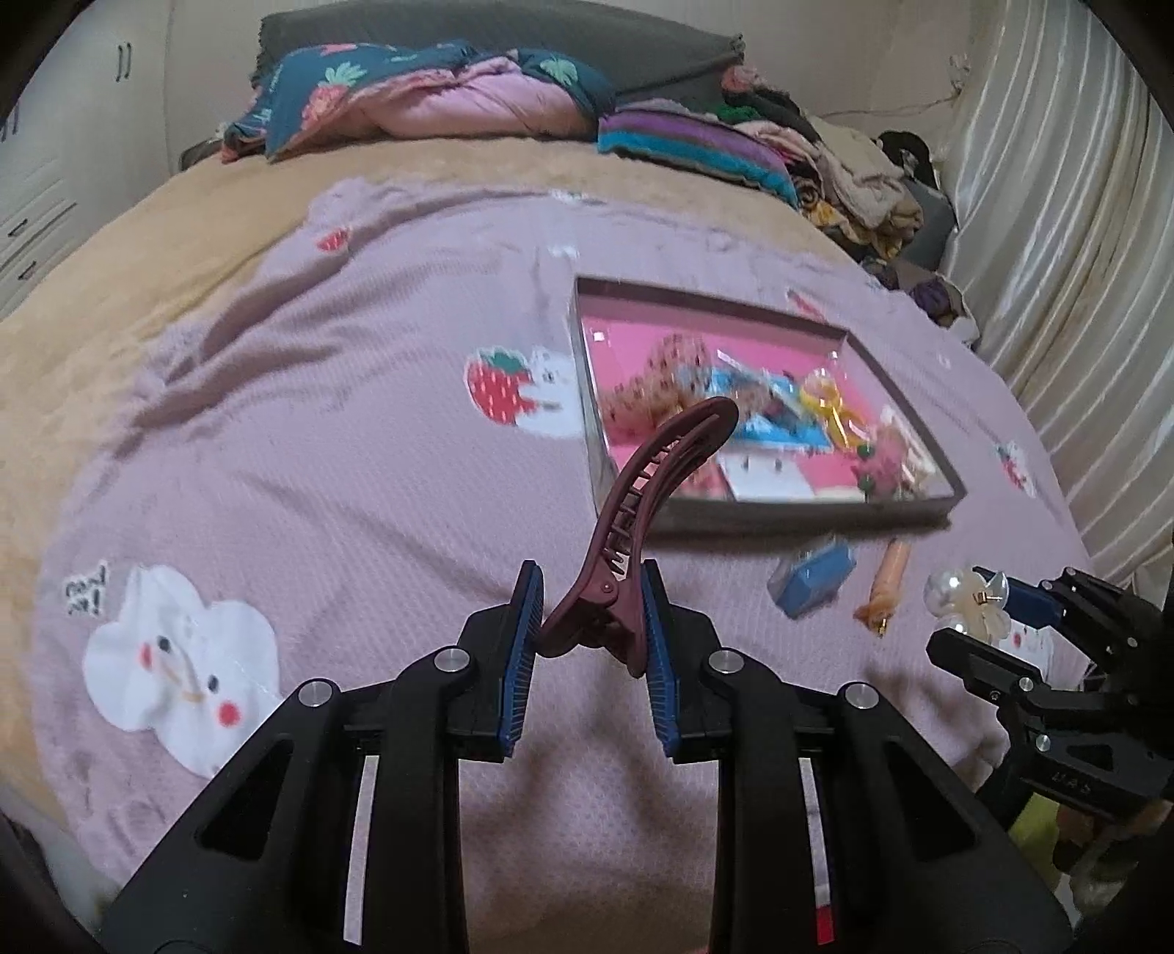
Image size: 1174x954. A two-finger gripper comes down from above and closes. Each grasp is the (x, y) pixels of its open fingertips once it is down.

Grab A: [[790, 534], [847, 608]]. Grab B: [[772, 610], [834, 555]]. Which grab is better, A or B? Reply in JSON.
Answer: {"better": "B", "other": "blocked"}

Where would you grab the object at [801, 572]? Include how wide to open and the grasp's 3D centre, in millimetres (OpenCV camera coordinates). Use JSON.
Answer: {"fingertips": [[758, 560], [846, 594]], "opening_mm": 63, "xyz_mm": [123, 62, 229]}

